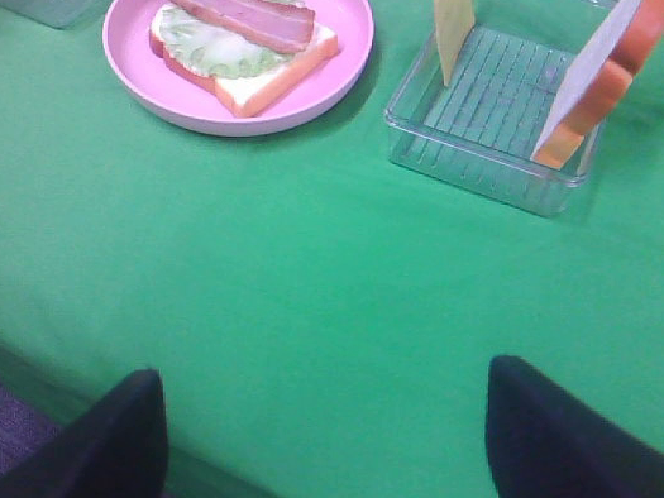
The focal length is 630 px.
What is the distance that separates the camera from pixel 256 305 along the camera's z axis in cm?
38.6

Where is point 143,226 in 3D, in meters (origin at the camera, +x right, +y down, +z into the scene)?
(-0.125, -0.015, 0.415)

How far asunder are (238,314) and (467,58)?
0.29m

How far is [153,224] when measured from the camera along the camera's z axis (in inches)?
16.39

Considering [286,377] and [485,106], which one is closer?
[286,377]

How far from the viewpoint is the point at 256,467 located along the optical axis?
340 mm

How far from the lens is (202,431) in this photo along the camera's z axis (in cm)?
34.8

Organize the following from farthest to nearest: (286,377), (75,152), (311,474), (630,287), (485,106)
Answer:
(485,106)
(75,152)
(630,287)
(286,377)
(311,474)

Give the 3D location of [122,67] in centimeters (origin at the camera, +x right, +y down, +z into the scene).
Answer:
(-15.6, -13.5, 46.6)

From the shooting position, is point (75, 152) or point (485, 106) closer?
point (75, 152)

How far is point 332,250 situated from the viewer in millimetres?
410

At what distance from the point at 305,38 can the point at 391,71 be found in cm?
7.5

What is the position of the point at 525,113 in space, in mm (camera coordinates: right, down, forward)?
(146, -103, 483)

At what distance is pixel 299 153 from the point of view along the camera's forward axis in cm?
45.4

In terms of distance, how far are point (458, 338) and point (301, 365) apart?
9.5cm

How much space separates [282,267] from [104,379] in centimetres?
12.5

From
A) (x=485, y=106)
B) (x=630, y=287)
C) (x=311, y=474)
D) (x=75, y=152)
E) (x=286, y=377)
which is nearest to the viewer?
(x=311, y=474)

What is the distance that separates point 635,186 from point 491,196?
10.3 cm

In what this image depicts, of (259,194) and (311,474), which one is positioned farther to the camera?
(259,194)

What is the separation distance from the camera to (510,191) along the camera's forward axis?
428 mm

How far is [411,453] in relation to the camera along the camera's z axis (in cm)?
34.2

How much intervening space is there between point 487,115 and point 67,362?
33.9 cm

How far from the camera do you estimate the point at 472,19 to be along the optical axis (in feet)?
1.73
